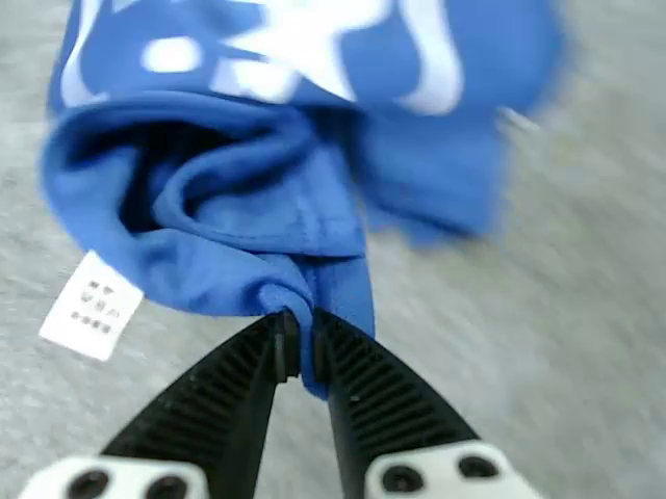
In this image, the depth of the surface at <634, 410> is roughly 24.0 centimetres.
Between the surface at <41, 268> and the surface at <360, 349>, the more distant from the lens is the surface at <41, 268>.
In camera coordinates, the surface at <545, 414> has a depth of 24.2 centimetres.
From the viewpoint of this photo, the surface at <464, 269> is 22.0 centimetres away.
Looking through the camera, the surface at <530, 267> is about 21.8 centimetres away.
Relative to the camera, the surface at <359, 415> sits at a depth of 9.0 centimetres.
